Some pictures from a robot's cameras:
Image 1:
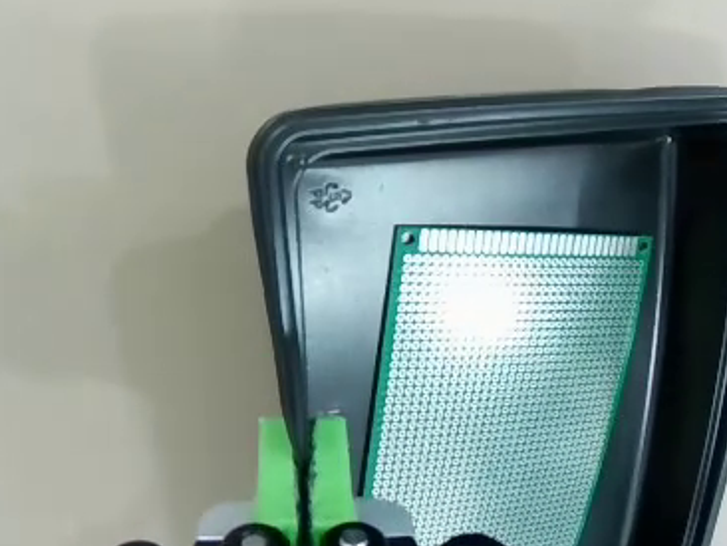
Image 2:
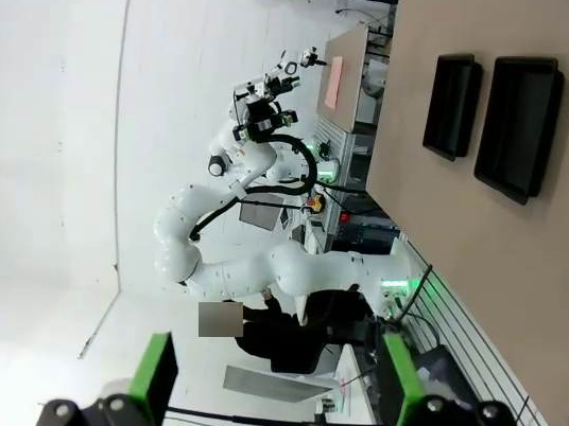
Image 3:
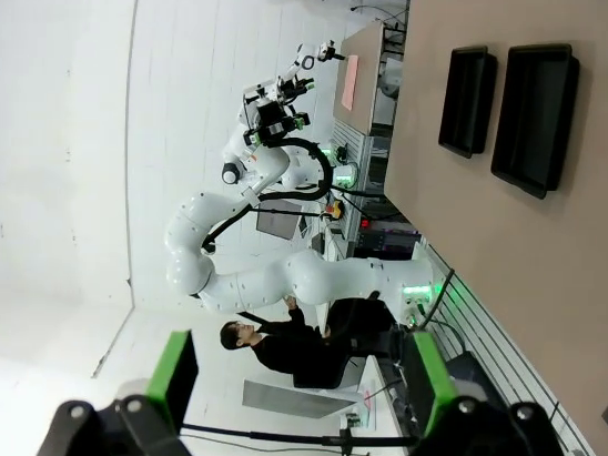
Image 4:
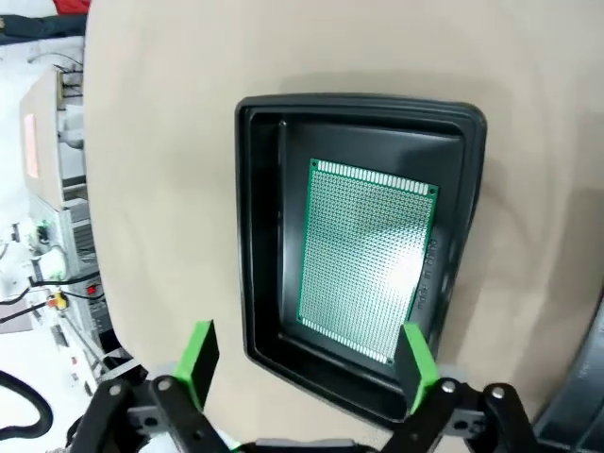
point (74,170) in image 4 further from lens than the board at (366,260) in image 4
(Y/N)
Y
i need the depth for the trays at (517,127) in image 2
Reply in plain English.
The trays at (517,127) in image 2 is at a depth of 18.3 inches.
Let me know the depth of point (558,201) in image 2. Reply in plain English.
Along the camera's viewing axis, point (558,201) in image 2 is 14.8 inches out.
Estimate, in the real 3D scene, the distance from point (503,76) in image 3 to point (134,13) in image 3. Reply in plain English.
Going straight from point (503,76) in image 3 to point (134,13) in image 3 covers 134.4 inches.
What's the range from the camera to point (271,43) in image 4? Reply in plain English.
Point (271,43) in image 4 appears at a camera distance of 7.8 inches.
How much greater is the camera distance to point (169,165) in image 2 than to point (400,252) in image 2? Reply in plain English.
The range offset of point (169,165) in image 2 beyond point (400,252) in image 2 is 93.4 inches.
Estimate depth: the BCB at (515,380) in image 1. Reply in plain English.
The camera sees the BCB at (515,380) in image 1 at a depth of 7.0 inches.
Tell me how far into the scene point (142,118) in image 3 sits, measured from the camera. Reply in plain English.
From where the picture was taken, point (142,118) in image 3 is about 128.5 inches away.
